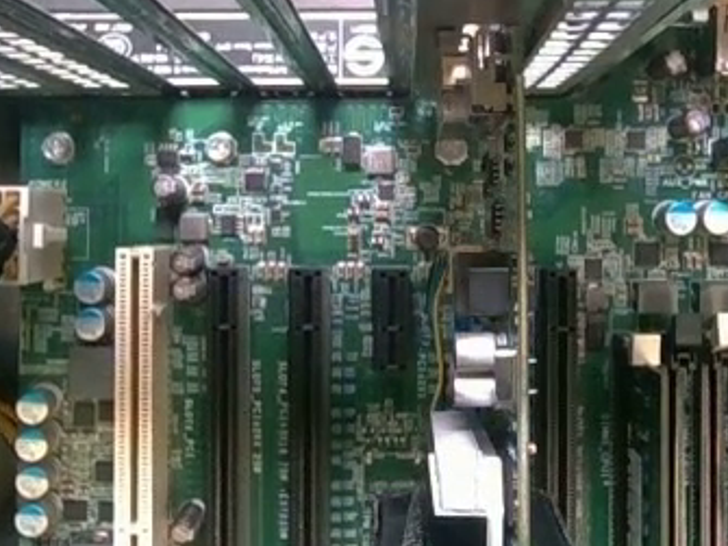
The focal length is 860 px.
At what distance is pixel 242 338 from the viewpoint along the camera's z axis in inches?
8.58

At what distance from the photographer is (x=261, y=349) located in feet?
0.72

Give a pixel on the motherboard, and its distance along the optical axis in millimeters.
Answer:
[294, 192], 218 millimeters

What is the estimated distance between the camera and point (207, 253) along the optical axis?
8.65 inches

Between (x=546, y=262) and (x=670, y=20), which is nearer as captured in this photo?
(x=670, y=20)

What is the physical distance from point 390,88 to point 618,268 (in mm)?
73

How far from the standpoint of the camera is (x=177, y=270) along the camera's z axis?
0.21 m

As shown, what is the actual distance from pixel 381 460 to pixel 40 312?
0.311 ft

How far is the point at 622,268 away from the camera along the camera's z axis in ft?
0.70

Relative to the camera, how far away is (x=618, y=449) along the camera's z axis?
0.711 feet

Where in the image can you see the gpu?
(485, 344)

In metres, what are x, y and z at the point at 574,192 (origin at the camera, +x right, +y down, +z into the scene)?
(0.053, -0.020, 0.214)

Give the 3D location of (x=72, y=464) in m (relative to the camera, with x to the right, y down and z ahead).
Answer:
(-0.074, 0.048, 0.224)

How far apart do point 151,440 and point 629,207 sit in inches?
5.14

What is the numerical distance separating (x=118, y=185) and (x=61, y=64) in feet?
0.16

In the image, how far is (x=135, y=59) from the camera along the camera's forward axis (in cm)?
17.8

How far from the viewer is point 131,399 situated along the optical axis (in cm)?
21.0

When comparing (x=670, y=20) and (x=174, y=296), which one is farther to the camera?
(x=174, y=296)
